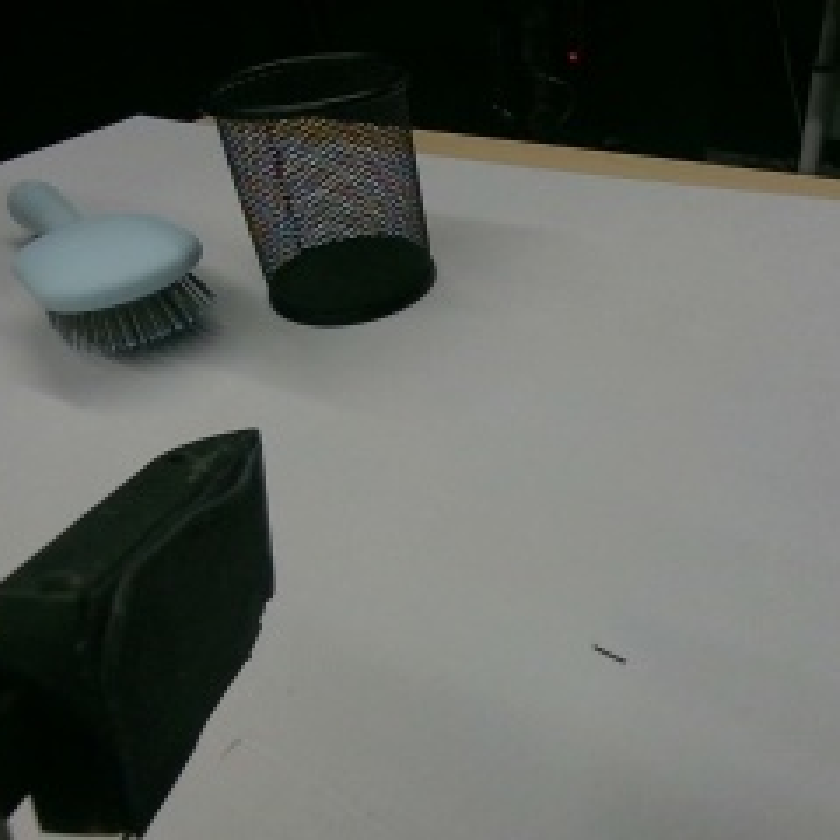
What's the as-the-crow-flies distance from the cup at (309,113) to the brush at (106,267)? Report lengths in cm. Estimated: 10.9 cm.
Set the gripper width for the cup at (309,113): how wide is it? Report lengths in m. Something like 0.077 m.
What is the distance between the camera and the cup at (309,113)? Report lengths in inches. Estimated at 11.5 in.
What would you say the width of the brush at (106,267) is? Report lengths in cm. 8.7 cm
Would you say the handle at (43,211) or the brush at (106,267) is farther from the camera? Looks like the handle.
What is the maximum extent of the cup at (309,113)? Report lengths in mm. I'd guess 128 mm.
